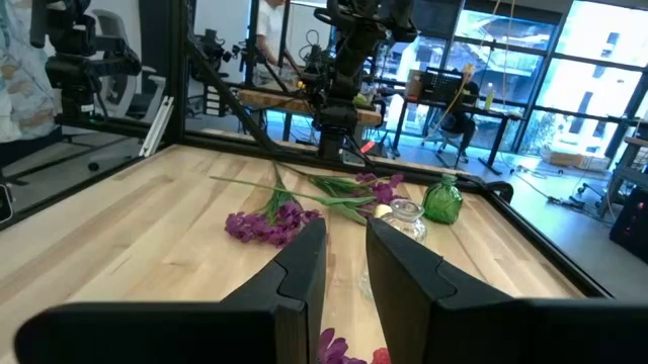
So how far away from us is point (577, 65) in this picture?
Approx. 3.88 m.
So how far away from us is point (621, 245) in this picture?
Approx. 2.68 m.
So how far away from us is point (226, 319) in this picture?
Approx. 0.03 m.
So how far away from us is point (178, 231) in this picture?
Approx. 0.43 m.
